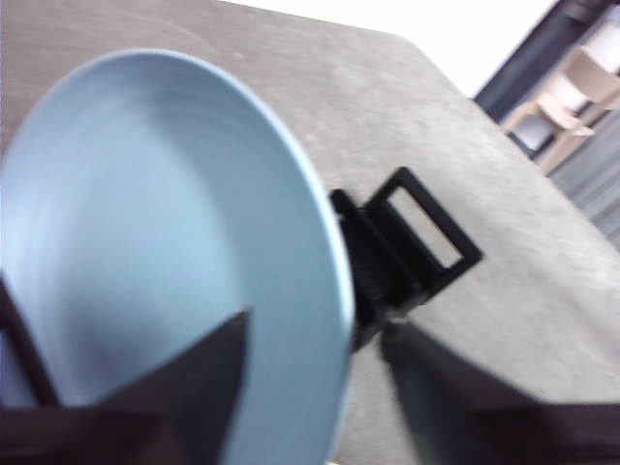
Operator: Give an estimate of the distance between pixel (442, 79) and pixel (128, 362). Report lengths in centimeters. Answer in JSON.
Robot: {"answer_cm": 90.1}
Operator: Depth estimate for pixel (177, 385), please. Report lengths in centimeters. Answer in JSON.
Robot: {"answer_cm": 8.7}
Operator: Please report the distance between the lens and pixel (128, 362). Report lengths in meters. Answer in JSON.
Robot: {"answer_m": 0.203}
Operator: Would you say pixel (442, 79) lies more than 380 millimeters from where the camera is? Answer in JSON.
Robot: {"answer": true}
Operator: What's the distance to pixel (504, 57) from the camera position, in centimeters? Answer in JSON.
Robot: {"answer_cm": 141.2}
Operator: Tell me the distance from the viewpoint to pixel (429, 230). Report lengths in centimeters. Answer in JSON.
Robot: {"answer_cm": 53.4}
